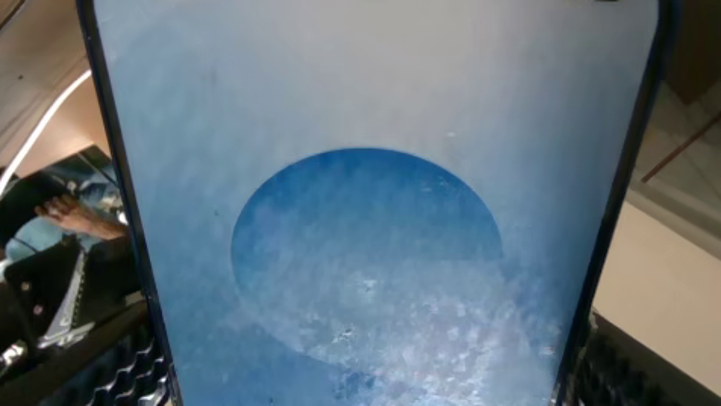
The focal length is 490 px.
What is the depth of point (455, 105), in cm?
6.9
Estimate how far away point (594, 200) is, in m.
0.074
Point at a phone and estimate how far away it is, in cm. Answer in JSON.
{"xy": [376, 91], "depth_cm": 6.8}
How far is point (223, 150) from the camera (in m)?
0.072
